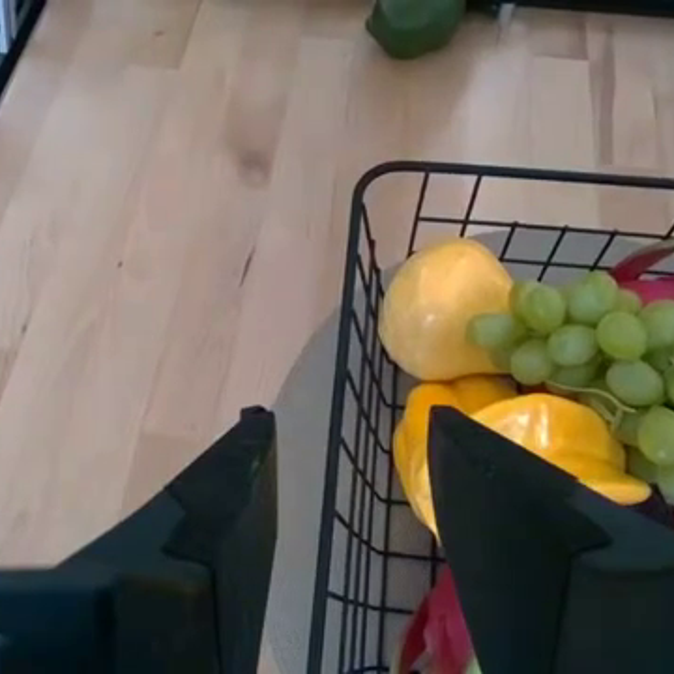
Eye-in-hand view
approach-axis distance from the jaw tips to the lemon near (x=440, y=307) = 19 cm
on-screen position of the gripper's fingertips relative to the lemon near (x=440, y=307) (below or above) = below
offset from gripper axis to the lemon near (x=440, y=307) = right 6 cm; down 4 cm
